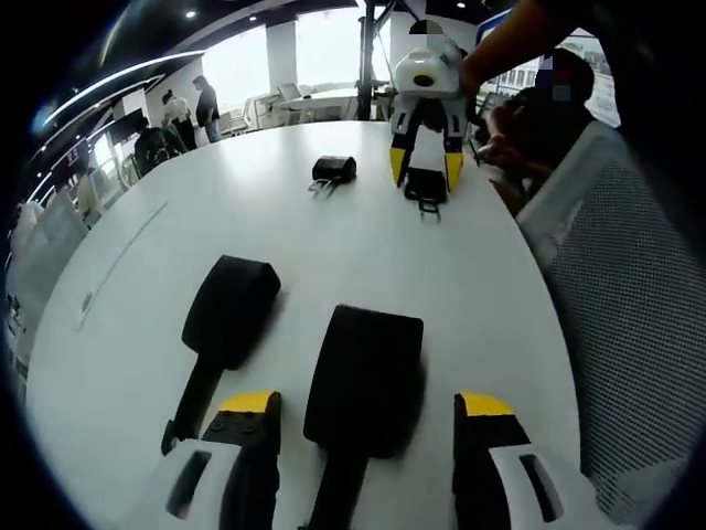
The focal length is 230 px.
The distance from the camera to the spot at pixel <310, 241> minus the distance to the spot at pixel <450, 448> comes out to 10.0 centimeters.
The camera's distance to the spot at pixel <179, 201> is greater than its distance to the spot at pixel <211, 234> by 6.7 centimeters.
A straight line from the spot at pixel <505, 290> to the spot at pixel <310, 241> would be 16.3 centimeters long.
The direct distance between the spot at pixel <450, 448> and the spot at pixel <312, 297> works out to 12.6 centimeters.
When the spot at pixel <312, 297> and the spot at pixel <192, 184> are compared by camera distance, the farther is the spot at pixel <192, 184>.
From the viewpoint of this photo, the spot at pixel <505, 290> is 15.6 centimeters away.
